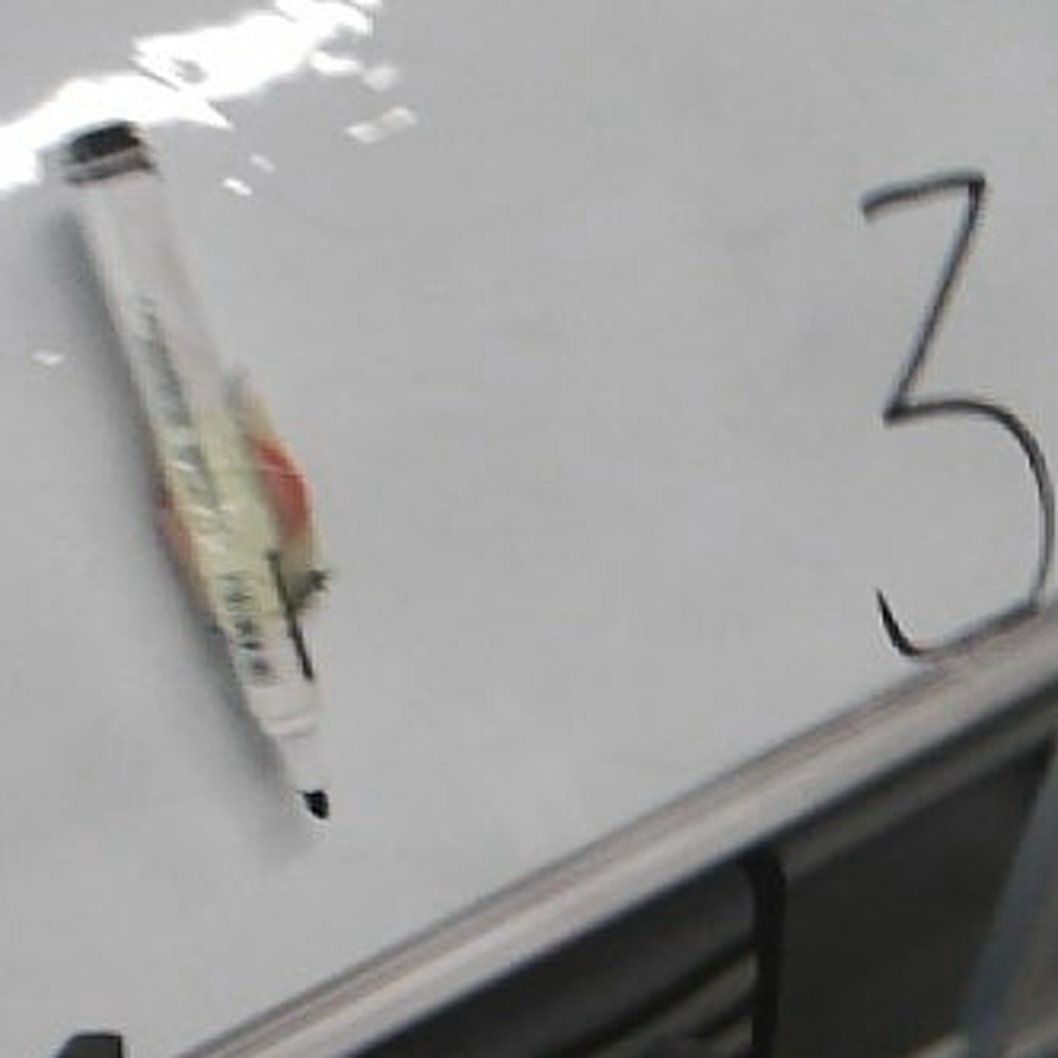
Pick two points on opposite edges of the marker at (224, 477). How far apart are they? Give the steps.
True span ~ 14.5 cm
Edge pixels: (123, 126), (322, 818)
Span in the image = sqrt((322 - 123)**2 + (818 - 126)**2) = 720 px
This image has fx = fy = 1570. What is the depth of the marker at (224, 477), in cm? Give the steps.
Distance from the camera = focal length * true span / span in the image = 1570 * 14.5 / 720 = 31.6 cm
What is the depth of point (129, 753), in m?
0.326
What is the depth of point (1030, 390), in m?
0.377
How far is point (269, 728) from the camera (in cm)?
32.7
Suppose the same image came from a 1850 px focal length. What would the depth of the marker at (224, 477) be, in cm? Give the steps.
Distance from the camera = focal length * true span / span in the image = 1850 * 14.5 / 720 = 37.3 cm
